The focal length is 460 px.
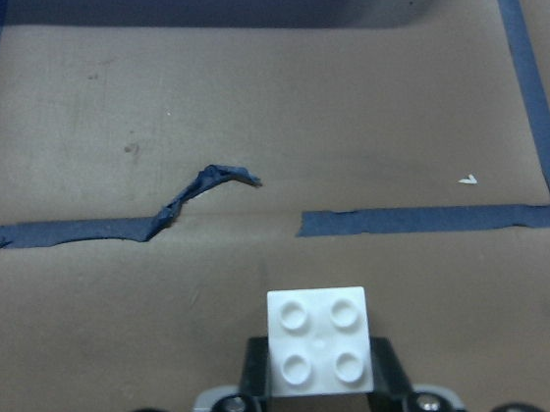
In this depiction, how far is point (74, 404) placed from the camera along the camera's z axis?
0.16 meters

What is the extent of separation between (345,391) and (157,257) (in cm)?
8.3

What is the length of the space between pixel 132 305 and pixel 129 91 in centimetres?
9.1

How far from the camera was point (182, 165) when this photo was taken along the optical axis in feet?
0.61

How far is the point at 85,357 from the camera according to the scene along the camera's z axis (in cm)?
16.2

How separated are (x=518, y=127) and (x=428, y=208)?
5.6 cm

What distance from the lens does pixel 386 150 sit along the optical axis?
0.616ft

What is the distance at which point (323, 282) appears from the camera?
6.70 inches

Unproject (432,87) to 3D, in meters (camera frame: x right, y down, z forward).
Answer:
(0.069, -0.052, 0.197)

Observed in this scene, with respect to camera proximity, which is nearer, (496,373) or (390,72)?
(496,373)

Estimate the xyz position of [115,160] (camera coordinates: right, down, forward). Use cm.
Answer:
(-6.5, -1.9, 18.7)

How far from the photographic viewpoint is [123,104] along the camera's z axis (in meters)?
0.20

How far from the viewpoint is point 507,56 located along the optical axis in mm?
203

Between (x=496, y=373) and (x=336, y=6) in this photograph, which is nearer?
(x=496, y=373)

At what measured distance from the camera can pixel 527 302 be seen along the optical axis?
16.7 centimetres

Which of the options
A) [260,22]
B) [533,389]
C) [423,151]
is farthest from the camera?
[260,22]

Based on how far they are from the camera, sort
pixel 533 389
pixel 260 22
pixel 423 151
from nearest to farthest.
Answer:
1. pixel 533 389
2. pixel 423 151
3. pixel 260 22

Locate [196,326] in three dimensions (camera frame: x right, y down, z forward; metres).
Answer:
(-0.028, 0.043, 0.166)

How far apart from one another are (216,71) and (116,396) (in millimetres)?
135

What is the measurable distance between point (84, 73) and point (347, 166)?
0.397ft

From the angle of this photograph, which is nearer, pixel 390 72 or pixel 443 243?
pixel 443 243

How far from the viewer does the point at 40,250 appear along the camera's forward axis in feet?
0.57

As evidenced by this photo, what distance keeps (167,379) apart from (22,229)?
3.19 inches
